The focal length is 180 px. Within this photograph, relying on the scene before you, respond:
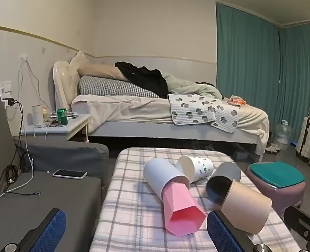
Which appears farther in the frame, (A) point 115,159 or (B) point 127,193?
(A) point 115,159

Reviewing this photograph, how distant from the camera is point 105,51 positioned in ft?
9.053

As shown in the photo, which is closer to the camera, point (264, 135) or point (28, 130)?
point (28, 130)

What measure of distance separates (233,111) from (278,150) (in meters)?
1.324

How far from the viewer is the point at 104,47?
2744 mm

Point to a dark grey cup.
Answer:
(224, 181)

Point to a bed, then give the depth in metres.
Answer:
(157,107), 1.574 metres

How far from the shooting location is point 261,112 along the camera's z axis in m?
1.630

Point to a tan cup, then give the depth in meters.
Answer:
[246,207], 0.251 meters

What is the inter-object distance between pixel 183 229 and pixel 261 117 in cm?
172.6

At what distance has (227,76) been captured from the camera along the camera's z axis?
9.969ft

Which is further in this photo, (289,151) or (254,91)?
(254,91)

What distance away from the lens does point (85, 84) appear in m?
1.683

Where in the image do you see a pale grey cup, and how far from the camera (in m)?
(162,178), 0.343 m

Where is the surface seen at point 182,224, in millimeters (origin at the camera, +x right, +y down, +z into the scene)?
(52, 167, 272)

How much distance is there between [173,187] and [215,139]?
1422 millimetres

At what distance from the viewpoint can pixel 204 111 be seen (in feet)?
5.160

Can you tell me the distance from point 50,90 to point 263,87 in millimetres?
3584

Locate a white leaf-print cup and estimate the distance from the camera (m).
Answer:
(195, 166), 0.413 m

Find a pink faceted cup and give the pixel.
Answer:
(182, 211)

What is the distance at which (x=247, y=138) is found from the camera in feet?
5.382

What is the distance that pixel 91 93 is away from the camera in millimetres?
1649

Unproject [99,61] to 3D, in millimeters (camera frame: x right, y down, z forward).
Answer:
(-892, -1118, 2775)
